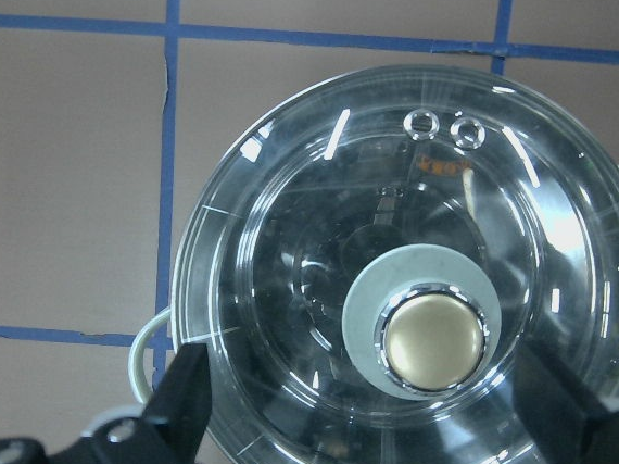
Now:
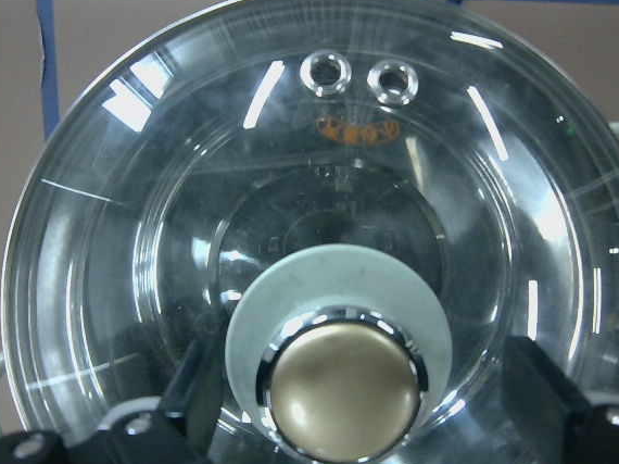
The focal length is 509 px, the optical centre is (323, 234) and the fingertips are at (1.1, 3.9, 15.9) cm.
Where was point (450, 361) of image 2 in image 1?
[499, 331]
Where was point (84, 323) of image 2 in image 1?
[218, 299]
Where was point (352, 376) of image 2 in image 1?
[440, 329]
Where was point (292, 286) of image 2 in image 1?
[393, 271]
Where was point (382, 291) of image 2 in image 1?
[457, 275]
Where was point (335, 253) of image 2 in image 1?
[423, 249]
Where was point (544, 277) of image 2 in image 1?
[564, 286]
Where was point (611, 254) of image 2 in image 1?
out of view
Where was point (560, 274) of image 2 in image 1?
[577, 284]
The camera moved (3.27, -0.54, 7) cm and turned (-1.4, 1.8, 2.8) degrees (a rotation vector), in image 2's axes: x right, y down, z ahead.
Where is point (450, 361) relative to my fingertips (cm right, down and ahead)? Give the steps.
In image 1: (499, 331)
Lens distortion: small
Without the rotation = (499, 331) rotated by (1.4, -1.8, -2.8) degrees = (485, 309)
Disparity in y = 309 − 361 = -52 px
Pixels from centre = 309 − 234 = 75 px
Depth = (focal length × move down − pixels from centre × move ahead) ÷ disparity = (509 × (-0.54) − 75 × 7) ÷ (-52) = (-274.86 − 525) ÷ (-52) = -799.86 ÷ (-52) = 15.4 cm
Right of the camera = (x − centre x) × depth ÷ focal length = (450 − 323) × 15.4 ÷ 509 = 3.8 cm
Down from the camera = (y − centre y) × depth ÷ focal length = (361 − 234) × 15.4 ÷ 509 = 3.8 cm
From the fingertips = (right, down, depth) − fingertips = (3.8, 3.8, 15.4) − (1.1, 3.9, 15.9) = (2.7, -0.1, -0.5) cm
Between the fingers? maybe
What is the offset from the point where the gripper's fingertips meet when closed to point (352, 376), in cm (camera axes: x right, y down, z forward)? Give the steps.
In image 1: (440, 329)
Lens distortion: small
Without the rotation = (440, 329) rotated by (1.4, -1.8, -2.8) degrees = (427, 310)
Disparity in x = 427 − 352 = 75 px
Pixels from centre = 427 − 323 = 104 px
Depth = (focal length × move right − pixels from centre × move ahead) ÷ disparity = (509 × 3.27 − 104 × 7) ÷ 75 = (1664.43 − 728) ÷ 75 = 936.43 ÷ 75 = 12.5 cm
Right of the camera = (x − centre x) × depth ÷ focal length = (352 − 323) × 12.5 ÷ 509 = 0.7 cm
Down from the camera = (y − centre y) × depth ÷ focal length = (376 − 234) × 12.5 ÷ 509 = 3.5 cm
From the fingertips = (right, down, depth) − fingertips = (0.7, 3.5, 12.5) − (1.1, 3.9, 15.9) = (-0.4, -0.4, -3.4) cm
Between the fingers? maybe
